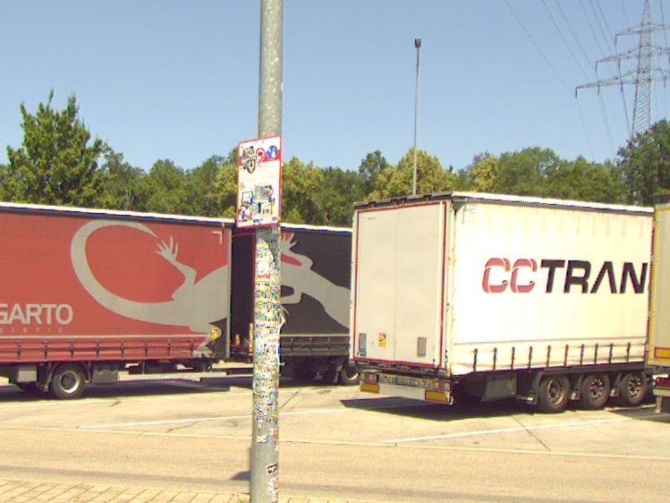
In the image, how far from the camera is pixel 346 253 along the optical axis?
18.4 metres

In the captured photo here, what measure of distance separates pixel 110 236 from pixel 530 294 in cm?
867

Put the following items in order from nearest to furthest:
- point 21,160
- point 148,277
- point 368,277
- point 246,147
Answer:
1. point 246,147
2. point 368,277
3. point 148,277
4. point 21,160

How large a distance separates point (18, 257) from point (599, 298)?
12056 millimetres

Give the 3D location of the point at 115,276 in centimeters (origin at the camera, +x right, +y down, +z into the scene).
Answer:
(-485, 49, 1911)

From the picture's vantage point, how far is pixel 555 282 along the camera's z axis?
18691 mm

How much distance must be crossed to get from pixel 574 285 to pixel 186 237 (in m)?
8.28

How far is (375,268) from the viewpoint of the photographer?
17917 millimetres

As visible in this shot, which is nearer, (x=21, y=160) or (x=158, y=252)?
(x=158, y=252)

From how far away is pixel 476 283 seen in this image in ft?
56.2

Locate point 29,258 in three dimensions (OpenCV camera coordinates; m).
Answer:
(-6.37, 0.07, 17.75)

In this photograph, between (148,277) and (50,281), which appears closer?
(50,281)

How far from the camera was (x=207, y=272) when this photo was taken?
20804 mm

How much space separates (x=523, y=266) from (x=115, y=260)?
27.6 ft

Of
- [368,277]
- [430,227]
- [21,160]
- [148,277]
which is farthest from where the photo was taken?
[21,160]

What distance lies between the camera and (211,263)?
20819 millimetres

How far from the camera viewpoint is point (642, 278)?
1759 centimetres

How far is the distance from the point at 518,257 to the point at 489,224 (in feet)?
3.33

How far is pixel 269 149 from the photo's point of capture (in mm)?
6579

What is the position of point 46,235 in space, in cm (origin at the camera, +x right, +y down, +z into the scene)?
(-607, -37, 1800)

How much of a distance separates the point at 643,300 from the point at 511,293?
2.27 metres

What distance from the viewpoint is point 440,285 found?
16614 mm

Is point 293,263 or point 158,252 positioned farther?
point 293,263
